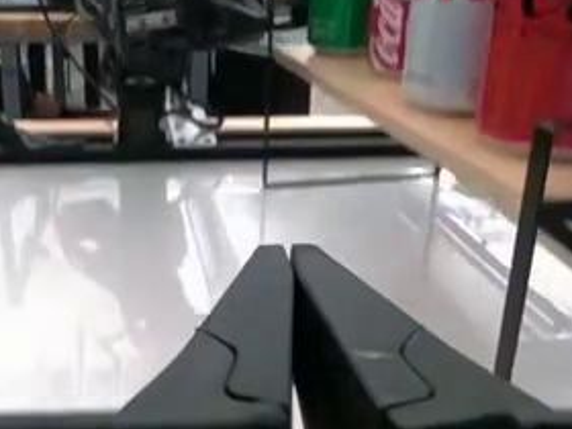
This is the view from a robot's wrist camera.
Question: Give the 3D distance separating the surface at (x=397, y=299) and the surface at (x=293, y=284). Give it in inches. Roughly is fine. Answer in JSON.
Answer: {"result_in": 17}

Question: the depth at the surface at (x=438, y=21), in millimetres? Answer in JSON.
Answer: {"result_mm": 392}

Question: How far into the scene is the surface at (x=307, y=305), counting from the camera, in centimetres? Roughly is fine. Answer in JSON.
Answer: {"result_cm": 9}

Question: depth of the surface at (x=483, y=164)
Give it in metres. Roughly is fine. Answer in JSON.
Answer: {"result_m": 0.33}

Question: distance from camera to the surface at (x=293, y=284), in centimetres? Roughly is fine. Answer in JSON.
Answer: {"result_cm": 9}

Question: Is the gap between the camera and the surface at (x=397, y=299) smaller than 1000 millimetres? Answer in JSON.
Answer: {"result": true}

